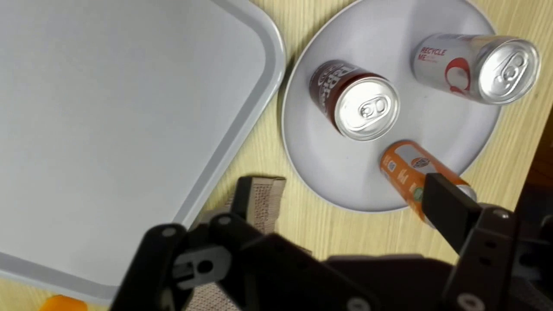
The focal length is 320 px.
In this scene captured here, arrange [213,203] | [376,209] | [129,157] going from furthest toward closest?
[376,209], [213,203], [129,157]

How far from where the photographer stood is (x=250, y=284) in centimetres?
9.4

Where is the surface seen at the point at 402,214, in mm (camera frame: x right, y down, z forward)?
(173, 87, 443)

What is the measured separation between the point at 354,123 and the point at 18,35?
316 millimetres

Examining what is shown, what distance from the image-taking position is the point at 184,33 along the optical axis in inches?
12.22

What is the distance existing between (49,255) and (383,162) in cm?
42.8

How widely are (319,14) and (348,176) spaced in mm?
195

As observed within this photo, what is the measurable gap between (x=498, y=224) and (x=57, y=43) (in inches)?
14.41

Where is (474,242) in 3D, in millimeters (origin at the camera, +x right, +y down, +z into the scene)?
(56, 26, 91)

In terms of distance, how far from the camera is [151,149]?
35.2cm

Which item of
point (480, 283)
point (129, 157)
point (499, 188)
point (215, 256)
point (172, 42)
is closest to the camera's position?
point (480, 283)

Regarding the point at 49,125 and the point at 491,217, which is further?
the point at 49,125

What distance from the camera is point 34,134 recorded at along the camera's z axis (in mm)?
330

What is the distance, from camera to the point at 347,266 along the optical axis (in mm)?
89

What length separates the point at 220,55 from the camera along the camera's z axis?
32.3 centimetres

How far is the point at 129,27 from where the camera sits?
302mm

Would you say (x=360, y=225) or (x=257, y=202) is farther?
(x=360, y=225)

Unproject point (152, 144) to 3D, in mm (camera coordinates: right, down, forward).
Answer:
(-141, -8, 350)

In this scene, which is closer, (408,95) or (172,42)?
(172,42)

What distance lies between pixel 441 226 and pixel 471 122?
30.7 cm

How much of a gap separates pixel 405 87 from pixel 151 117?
28.7 centimetres

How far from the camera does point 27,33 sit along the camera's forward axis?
0.960 ft

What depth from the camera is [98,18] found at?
0.296m
